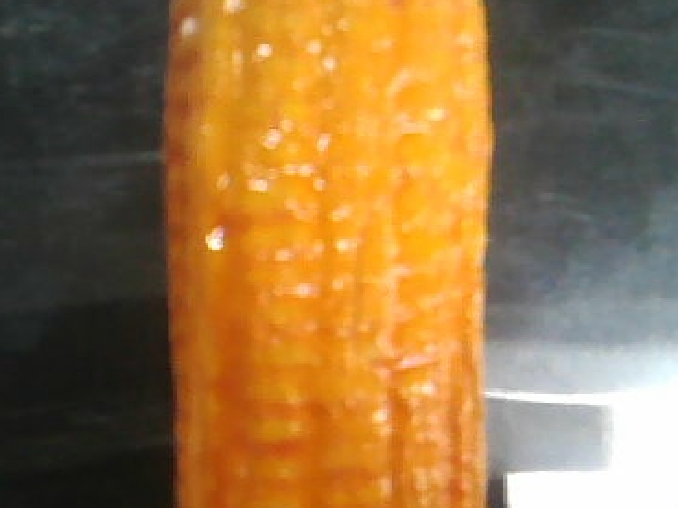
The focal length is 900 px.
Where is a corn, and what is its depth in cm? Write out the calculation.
Pixel: (327, 85)
Edges: (175, 371), (479, 371)
Span in the image = 479 − 175 = 304 px
Physical span ≈ 3.6 cm
Depth = focal length × physical span ÷ span in the image = 900 × 3.6 ÷ 304 = 10.7 cm
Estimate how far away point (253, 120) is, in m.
0.099
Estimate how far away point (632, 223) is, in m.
0.136
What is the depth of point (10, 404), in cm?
13.8
